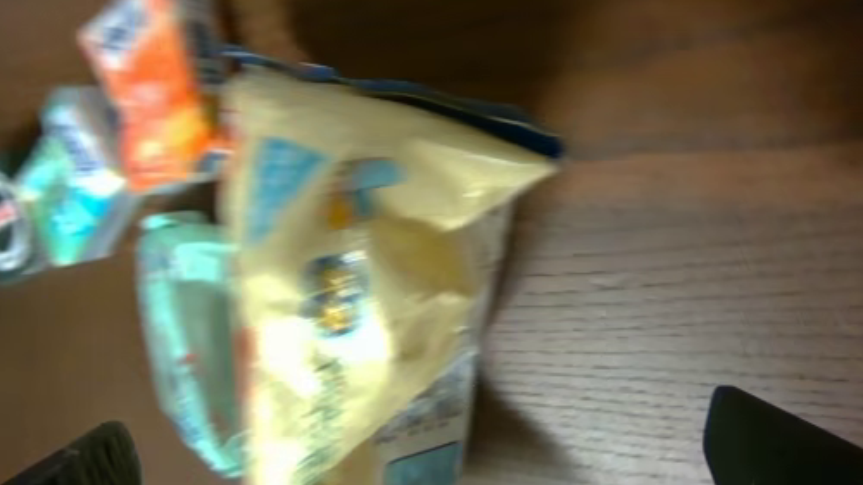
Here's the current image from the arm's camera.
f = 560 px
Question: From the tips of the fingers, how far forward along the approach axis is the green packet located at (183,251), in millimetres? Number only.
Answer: 115

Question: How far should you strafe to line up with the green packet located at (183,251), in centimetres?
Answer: 8.1 left

